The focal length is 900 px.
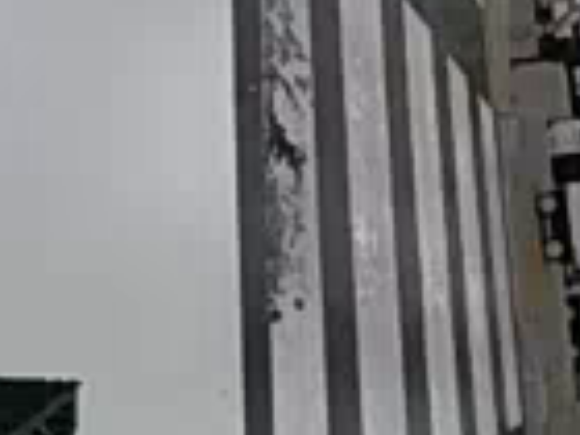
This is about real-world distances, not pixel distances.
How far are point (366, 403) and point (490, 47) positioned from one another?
406.4 centimetres

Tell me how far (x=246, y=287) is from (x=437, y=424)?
201.5 centimetres

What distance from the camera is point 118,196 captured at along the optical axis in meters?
0.579

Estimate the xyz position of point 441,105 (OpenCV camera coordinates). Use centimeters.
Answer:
(84.8, -62.4, 492.6)

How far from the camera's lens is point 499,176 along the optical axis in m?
6.465

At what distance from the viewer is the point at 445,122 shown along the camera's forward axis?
16.267 ft

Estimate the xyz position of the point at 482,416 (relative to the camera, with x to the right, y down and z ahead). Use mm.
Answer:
(1092, 1113, 5068)

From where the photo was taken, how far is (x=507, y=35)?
688.9 centimetres

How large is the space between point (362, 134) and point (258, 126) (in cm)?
96.6

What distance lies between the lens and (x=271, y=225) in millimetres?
2661

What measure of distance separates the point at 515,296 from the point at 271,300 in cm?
429.4

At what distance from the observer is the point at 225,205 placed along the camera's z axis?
71.1cm

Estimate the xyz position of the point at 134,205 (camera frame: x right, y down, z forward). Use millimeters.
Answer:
(-97, -9, 594)

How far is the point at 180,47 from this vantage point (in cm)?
66.6

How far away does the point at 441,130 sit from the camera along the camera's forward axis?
15.966 feet

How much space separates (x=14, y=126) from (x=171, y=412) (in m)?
0.222

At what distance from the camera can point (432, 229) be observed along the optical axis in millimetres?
4430
